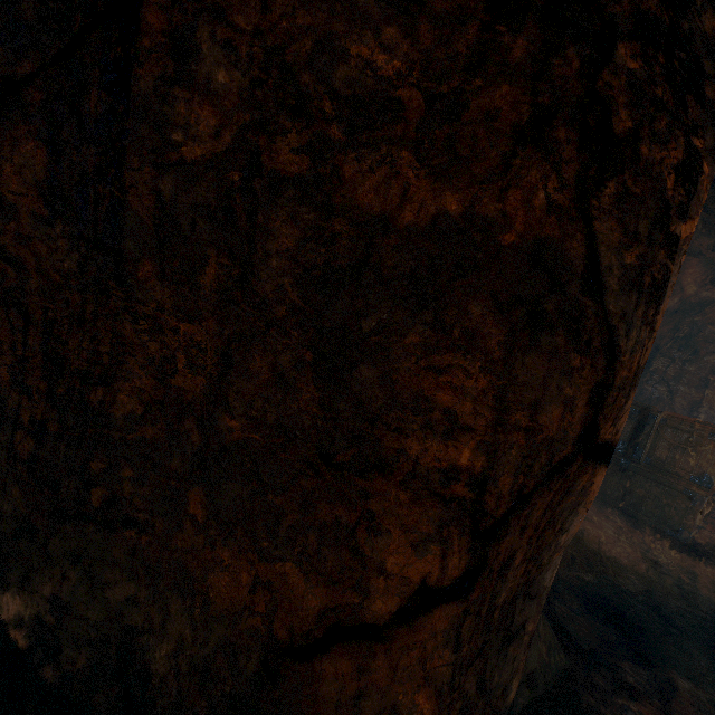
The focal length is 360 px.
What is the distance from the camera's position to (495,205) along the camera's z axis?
1.17 metres

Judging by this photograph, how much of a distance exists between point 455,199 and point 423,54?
0.47 m

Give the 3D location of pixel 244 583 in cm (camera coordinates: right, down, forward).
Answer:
(-40, 80, 127)

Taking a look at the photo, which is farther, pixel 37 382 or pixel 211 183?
pixel 37 382

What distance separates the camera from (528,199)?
1158mm

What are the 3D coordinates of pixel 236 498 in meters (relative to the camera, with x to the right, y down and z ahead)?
(-0.47, 0.54, 1.38)

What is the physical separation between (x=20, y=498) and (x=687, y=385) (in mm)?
12879

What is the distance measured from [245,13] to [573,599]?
4.49 m

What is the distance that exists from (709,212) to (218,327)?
26.9 ft

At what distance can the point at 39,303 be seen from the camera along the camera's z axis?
1.63 m

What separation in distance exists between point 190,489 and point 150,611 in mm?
531

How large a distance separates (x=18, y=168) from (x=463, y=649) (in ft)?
8.41

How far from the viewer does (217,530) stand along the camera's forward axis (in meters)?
1.38

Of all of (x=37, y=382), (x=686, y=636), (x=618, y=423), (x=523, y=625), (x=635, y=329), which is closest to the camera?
(x=635, y=329)

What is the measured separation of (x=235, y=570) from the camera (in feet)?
4.26

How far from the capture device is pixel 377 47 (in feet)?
3.84

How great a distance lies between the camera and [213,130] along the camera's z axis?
130 centimetres

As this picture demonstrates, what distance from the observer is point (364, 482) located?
1.25 metres

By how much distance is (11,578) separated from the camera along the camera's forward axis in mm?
1792

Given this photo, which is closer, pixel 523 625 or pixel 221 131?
pixel 221 131

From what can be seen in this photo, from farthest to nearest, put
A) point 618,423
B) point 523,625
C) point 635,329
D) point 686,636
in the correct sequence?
point 686,636 → point 523,625 → point 618,423 → point 635,329

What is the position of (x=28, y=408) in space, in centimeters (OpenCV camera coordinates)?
(-156, 24, 169)

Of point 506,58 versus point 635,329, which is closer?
point 506,58
